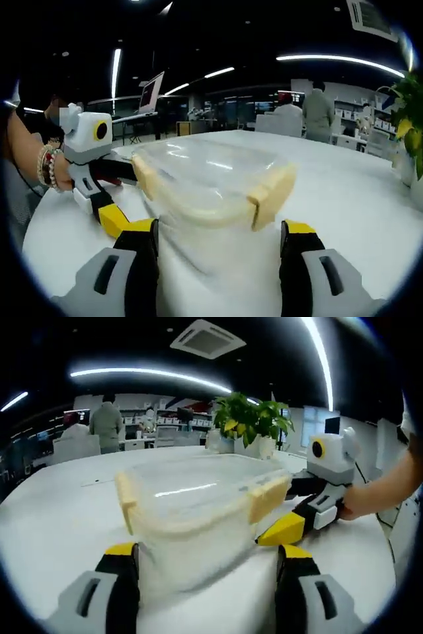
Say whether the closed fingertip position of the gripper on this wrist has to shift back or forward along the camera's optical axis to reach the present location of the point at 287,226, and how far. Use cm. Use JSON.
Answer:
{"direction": "back", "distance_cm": 4.1}

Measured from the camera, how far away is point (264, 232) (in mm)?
125

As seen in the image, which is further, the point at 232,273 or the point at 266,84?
the point at 266,84

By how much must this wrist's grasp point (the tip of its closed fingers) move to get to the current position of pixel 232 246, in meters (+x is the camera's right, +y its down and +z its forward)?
(0.004, 0.024, -0.017)

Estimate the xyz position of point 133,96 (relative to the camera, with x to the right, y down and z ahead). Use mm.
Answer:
(-3559, -2788, 4825)

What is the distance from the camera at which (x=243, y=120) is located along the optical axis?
519.0 centimetres

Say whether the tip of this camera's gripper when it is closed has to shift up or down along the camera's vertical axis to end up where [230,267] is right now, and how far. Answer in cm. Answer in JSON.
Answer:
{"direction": "down", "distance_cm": 3.1}

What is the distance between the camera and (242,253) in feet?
0.331

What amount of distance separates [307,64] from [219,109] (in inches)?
155.97

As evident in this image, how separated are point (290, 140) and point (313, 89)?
1.888m

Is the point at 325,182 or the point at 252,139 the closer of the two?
the point at 325,182

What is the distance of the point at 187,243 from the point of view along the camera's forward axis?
0.371 ft

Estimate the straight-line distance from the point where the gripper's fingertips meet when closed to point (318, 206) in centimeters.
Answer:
13.8

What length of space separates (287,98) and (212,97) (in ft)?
12.485

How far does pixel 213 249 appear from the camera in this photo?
0.353 ft

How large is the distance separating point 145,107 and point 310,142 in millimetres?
1021

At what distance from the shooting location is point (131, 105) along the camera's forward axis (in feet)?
15.916

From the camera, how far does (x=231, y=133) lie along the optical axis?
93.6 centimetres

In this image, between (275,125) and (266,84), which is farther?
(266,84)

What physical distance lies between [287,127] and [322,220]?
49.06 inches

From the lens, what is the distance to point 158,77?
2.217ft

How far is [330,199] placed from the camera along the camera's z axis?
0.159 m

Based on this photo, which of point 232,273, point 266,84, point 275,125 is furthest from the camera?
point 266,84

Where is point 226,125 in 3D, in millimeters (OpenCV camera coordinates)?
(391, -1392, 5504)

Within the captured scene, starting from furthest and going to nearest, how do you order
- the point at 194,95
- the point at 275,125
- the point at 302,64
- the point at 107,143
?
the point at 194,95
the point at 302,64
the point at 275,125
the point at 107,143

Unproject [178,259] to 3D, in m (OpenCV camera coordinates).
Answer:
(-0.032, 0.085, 0.094)

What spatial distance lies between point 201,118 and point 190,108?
0.748 m
